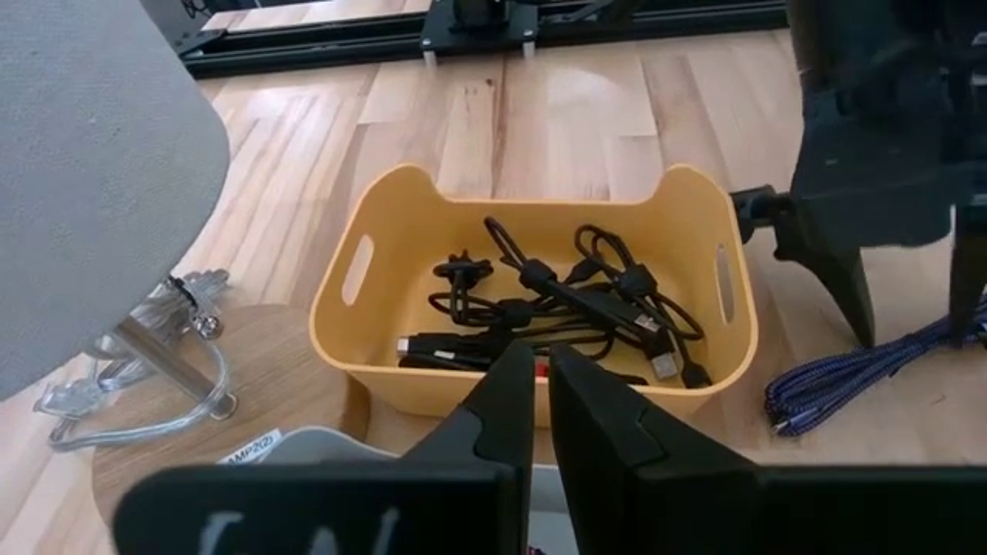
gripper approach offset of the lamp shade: 28 millimetres
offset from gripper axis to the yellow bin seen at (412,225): left: 66 millimetres and down: 21 millimetres
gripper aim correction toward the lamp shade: left: 104 millimetres and up: 45 millimetres
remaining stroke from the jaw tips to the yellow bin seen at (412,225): 222 millimetres
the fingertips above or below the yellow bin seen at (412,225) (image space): below
